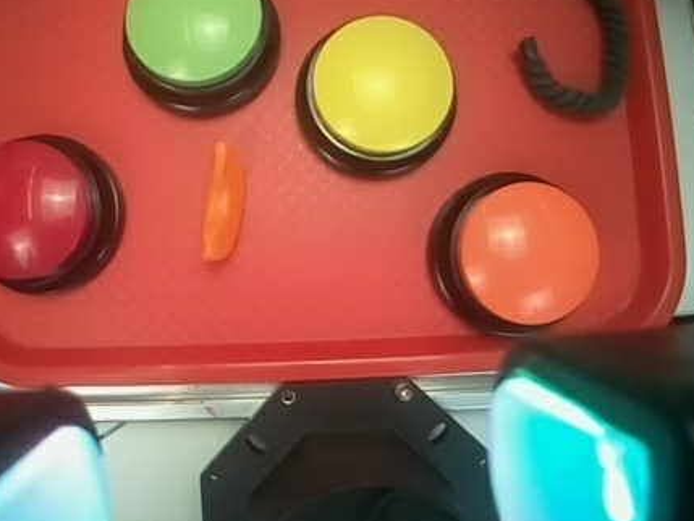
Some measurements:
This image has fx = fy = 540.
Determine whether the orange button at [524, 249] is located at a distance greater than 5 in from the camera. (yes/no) Yes.
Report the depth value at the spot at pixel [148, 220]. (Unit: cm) Estimated at 29.1 cm.
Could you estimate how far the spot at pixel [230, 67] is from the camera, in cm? Somewhere near 27.0 cm.
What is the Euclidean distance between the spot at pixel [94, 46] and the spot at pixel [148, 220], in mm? Just about 108 mm.
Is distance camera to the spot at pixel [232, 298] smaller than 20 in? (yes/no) Yes.
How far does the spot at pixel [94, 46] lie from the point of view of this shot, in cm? Its depth is about 29.0 cm.
